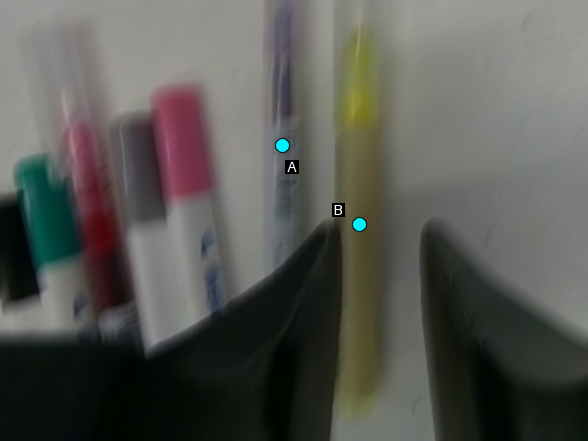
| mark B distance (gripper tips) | 2.3 cm |
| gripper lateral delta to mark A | left 2.8 cm |
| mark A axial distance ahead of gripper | 2.8 cm |
